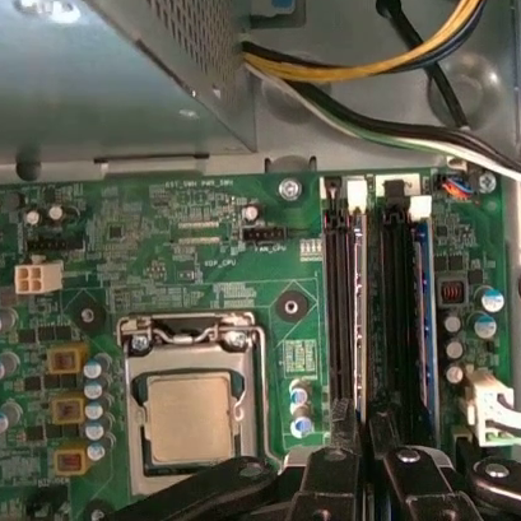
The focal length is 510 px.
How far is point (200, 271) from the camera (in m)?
0.187
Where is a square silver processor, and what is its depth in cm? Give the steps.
Pixel: (186, 413)
Endpoints: (187, 373), (192, 465)
Size in the image = sqrt((192 - 187)^2 + (465 - 373)^2) = 92 px
Real size ≈ 3.3 cm
Depth = focal length * real size / size in the image = 510 * 3.3 / 92 = 18.3 cm
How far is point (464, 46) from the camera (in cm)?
19.9
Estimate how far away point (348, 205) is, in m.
0.177
